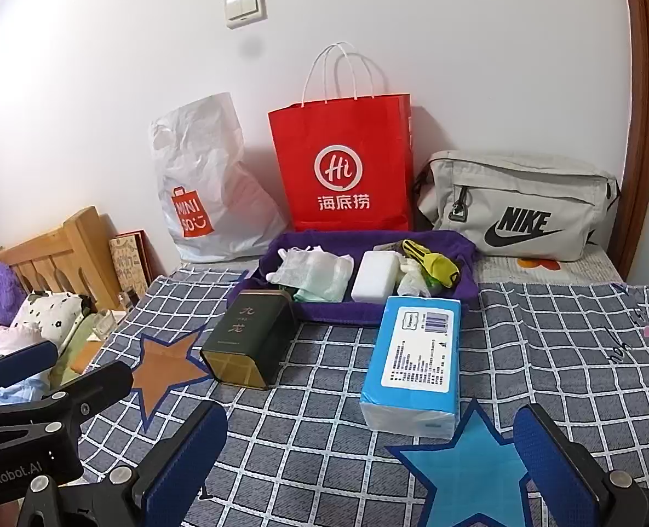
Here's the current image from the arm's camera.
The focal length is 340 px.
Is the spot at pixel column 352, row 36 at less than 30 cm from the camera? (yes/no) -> no
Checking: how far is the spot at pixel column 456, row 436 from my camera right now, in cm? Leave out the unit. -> 28.4
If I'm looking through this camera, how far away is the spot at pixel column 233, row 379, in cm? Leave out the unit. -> 39.5
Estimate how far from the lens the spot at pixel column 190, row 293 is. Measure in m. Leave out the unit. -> 0.607
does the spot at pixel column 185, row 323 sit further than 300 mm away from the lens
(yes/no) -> yes
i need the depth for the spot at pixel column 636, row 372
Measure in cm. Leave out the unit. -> 26.8
